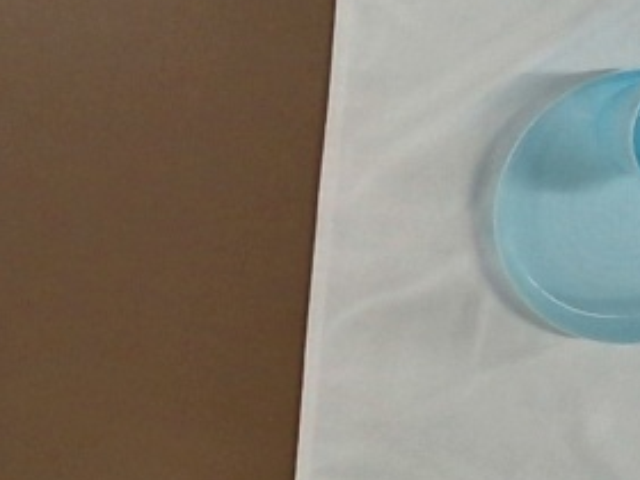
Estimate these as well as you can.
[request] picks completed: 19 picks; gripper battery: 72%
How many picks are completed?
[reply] 19 picks have been completed.
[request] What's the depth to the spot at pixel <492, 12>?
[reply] 589 mm
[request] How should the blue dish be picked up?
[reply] Grip its rim gently, keeping it level.
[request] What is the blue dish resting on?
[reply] The blue dish is on the white cloth.
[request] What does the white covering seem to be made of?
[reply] It seems to be made of thin fabric.
